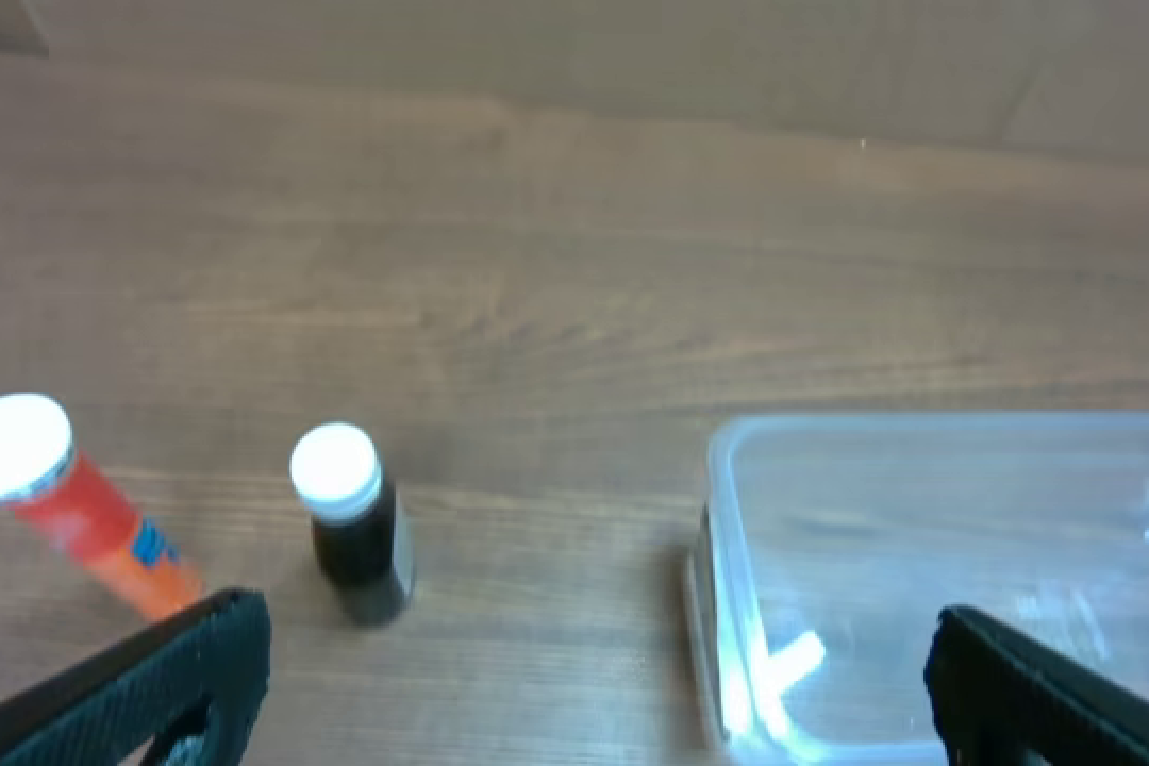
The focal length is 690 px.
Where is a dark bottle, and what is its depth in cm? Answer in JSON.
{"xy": [360, 528], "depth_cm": 26.1}
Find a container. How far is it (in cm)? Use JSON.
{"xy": [1035, 518], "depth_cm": 39.1}
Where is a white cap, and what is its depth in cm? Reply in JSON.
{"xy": [5, 450], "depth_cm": 21.2}
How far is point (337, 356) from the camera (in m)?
0.41
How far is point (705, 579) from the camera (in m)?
0.32
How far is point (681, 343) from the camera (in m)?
0.45
